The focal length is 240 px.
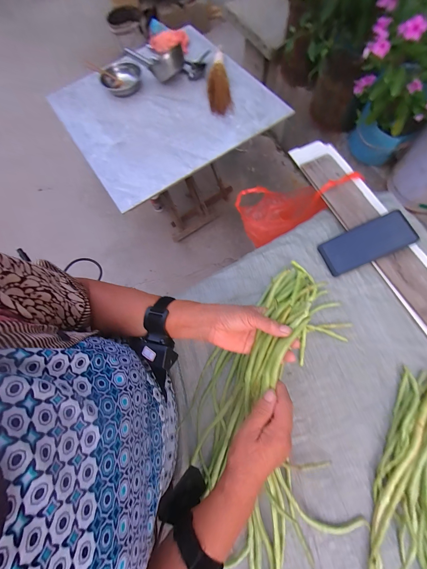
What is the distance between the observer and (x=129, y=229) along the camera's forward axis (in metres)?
1.583

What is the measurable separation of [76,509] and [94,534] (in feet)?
0.089

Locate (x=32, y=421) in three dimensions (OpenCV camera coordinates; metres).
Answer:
(-0.132, 0.100, 0.172)

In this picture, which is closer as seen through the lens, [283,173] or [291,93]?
[291,93]

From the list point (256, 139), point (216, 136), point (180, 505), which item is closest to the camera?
point (180, 505)

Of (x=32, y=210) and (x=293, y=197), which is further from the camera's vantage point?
(x=32, y=210)

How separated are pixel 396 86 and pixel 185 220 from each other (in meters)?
1.031

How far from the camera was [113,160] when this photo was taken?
3.052 ft

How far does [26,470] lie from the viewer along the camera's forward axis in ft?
0.513

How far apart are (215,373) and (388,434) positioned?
309 mm

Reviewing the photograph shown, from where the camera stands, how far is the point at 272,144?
4.903 ft

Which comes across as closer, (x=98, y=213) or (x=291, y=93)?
(x=291, y=93)

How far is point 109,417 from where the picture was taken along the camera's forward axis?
0.224 m

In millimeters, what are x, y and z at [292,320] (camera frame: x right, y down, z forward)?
(112, 50, 334)

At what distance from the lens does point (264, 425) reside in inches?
12.15

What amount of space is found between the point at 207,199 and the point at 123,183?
2.111 feet

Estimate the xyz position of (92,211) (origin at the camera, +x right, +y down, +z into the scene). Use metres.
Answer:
(-0.833, -0.505, 1.634)

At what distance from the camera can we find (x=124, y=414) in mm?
239

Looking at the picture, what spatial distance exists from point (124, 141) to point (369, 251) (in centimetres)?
95.0

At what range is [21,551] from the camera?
0.468 feet

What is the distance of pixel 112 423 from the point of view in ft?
0.736

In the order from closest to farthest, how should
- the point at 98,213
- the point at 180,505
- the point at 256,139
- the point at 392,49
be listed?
the point at 180,505 < the point at 392,49 < the point at 256,139 < the point at 98,213

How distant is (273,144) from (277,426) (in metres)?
1.628
